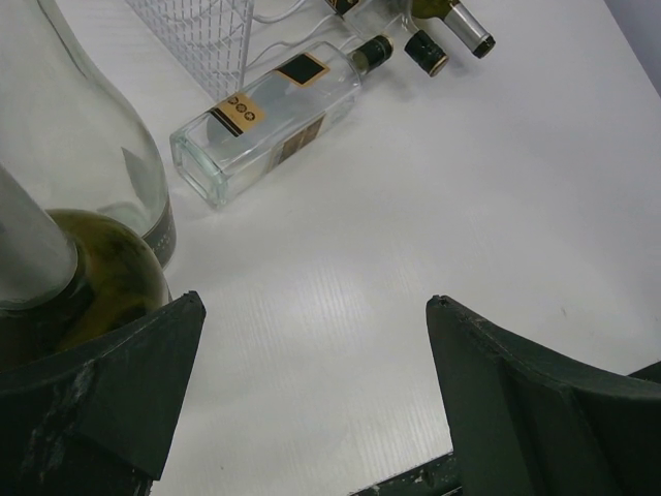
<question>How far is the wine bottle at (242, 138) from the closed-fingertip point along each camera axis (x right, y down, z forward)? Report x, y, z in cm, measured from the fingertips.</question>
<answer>(-7.2, -11.7, 19.9)</answer>
